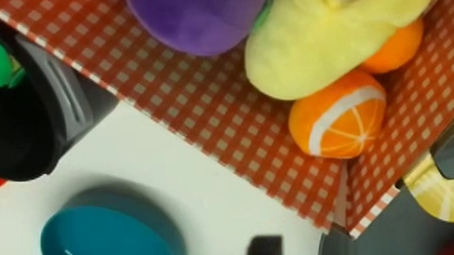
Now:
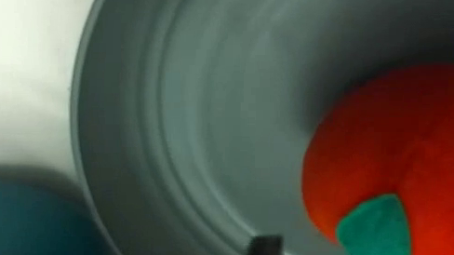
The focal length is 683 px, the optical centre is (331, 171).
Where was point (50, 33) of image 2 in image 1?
[308, 243]
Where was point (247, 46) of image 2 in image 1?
[390, 237]
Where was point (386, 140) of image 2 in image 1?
out of view
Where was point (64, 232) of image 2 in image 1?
out of view
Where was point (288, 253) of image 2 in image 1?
out of view
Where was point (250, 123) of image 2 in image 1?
out of view
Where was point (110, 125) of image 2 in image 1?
out of view
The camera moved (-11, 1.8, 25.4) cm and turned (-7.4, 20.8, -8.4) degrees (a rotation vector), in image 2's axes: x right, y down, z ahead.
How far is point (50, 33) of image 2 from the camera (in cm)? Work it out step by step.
Same point in image 1: (308, 243)
Lens distortion: small
With the camera's turn undone = (308, 243) rotated by (7.4, -20.8, 8.4) degrees = (42, 132)
Shift in y = 132 - 33 = 99 px
Pixels from centre = 132 - 171 = -39 px
Depth = (focal length · move down - pixels from centre · move ahead) / shift = (683 · 1.8 - (-39) · 25.4) / 99 = (1229.4 - (-990.6)) / 99 = 2220 / 99 = 22.4 cm
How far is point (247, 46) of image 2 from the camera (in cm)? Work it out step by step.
Same point in image 1: (390, 237)
Lens distortion: small
With the camera's turn undone = (390, 237) rotated by (7.4, -20.8, 8.4) degrees = (134, 138)
Shift in x = 134 - 247 = -113 px
Pixels from centre = 134 - 331 = -197 px
Depth = (focal length · move right - pixels from centre · move ahead) / shift = (683 · (-11) - (-197) · 25.4) / (-113) = (-7513 - (-5003.8)) / (-113) = -2509.2 / (-113) = 22.2 cm
